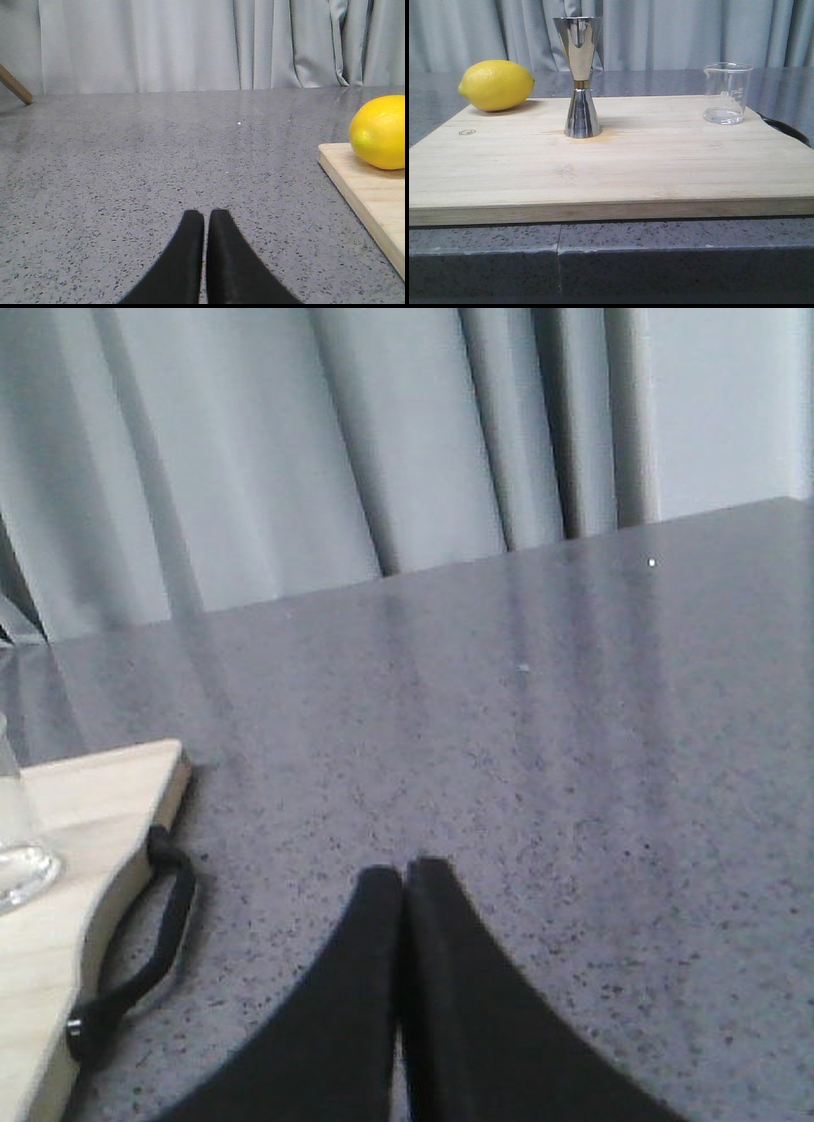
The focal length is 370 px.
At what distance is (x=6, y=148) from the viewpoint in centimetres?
46.6

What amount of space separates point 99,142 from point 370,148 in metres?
0.315

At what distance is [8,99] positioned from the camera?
2.270 feet

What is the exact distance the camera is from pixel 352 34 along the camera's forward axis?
651 mm

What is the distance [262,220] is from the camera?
300 millimetres

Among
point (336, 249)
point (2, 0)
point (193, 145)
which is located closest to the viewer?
point (336, 249)

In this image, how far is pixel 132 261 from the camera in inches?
10.23

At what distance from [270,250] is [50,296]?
14.5cm

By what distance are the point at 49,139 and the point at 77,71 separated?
0.812 feet

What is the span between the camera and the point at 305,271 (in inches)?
9.65

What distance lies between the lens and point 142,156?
1.398ft

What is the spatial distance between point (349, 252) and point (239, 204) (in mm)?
96

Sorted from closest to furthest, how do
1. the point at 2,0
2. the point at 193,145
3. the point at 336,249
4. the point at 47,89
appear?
the point at 336,249 → the point at 193,145 → the point at 2,0 → the point at 47,89

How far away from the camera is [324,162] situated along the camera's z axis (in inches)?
14.44

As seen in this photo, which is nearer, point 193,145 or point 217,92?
point 193,145

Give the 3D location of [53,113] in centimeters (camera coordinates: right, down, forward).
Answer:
(-23.8, -6.2, 59.6)

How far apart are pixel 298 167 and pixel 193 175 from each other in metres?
0.108

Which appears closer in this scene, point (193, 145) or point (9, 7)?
point (193, 145)

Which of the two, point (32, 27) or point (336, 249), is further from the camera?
point (32, 27)

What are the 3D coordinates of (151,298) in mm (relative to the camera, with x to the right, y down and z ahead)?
(-9, 26, 68)

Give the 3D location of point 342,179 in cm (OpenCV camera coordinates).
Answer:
(12.0, 2.3, 32.1)

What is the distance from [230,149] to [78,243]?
211mm

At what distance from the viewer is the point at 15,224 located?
30.9 centimetres
